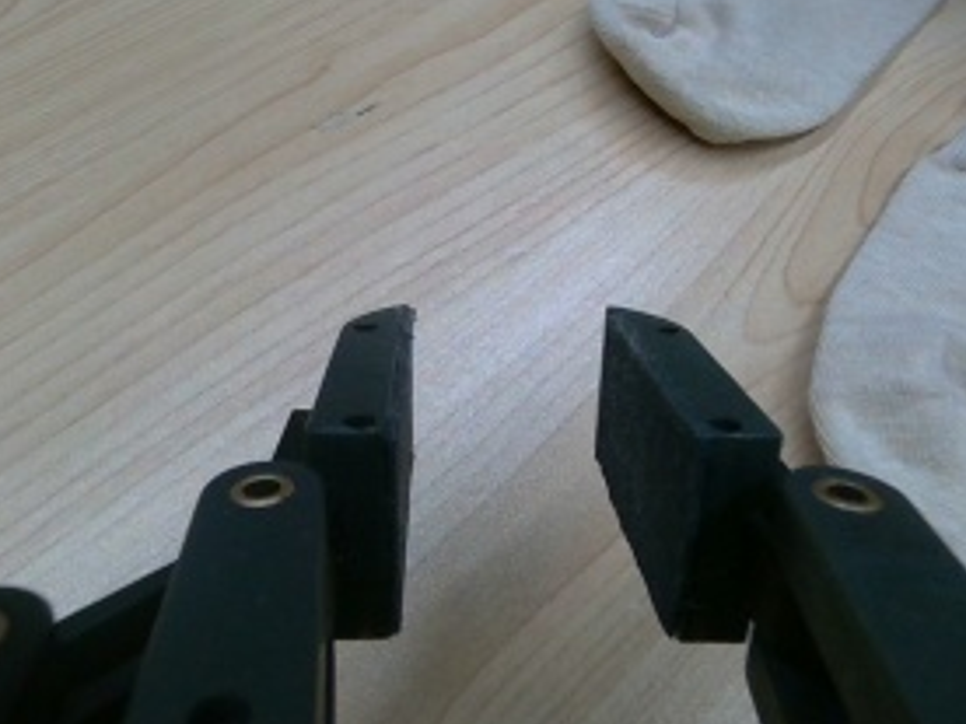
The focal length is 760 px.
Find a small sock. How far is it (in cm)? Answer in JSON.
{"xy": [761, 5], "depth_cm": 21.8}
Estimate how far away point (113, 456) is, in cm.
14.6
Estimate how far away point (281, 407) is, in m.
0.151
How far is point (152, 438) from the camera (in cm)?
14.8
